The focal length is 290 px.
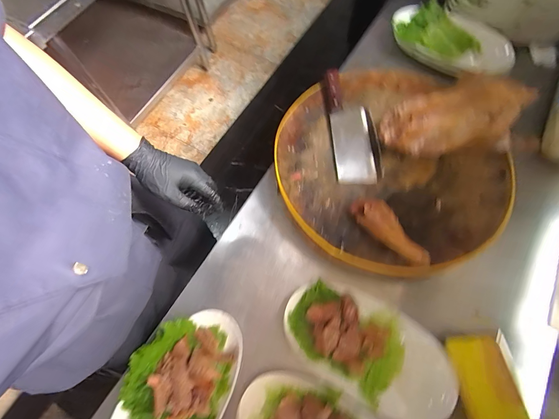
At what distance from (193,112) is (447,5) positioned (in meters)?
1.367

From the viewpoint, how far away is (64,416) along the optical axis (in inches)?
47.05

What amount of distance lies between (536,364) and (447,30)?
0.931 metres

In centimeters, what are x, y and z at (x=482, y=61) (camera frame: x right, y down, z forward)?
(50.2, -36.6, 71.3)

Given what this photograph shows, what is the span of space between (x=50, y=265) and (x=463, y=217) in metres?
0.616

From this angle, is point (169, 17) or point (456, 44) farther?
point (169, 17)

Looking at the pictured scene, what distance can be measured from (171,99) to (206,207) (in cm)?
148.8

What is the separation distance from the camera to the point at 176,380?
1.590 feet

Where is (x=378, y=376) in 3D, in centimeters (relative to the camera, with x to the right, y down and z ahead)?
(16.9, 28.5, 50.1)

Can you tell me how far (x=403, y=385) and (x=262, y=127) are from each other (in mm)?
1514

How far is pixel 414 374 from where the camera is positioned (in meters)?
0.508

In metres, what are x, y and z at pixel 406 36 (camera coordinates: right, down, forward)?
(0.336, -0.460, 0.762)

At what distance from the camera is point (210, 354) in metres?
0.528

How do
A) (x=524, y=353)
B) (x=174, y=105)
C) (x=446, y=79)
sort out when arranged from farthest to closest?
(x=174, y=105) > (x=524, y=353) > (x=446, y=79)

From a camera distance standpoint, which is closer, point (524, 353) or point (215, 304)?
point (215, 304)

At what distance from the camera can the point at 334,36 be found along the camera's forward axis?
1.481 meters

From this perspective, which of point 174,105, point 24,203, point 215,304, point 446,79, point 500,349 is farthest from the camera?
point 174,105

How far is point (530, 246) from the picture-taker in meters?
0.587

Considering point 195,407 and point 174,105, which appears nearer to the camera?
point 195,407

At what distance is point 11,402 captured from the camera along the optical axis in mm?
1269

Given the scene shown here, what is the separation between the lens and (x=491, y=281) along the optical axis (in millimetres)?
630

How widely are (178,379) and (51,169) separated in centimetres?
38.1

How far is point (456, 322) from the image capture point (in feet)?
2.172
